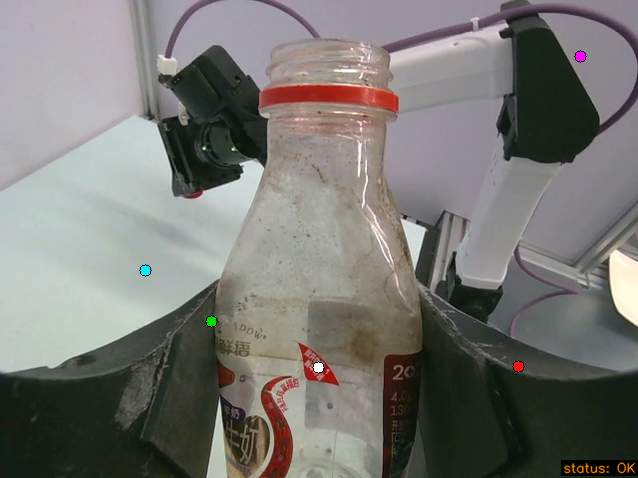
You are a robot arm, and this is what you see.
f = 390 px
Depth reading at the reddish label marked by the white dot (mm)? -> 108 millimeters.
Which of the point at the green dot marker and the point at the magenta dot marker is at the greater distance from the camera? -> I'd go with the point at the magenta dot marker.
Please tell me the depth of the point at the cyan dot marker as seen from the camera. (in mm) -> The depth is 598 millimeters.
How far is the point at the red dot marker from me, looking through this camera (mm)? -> It's 67 millimeters away.
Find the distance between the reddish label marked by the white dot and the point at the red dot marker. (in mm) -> About 55 millimeters apart.
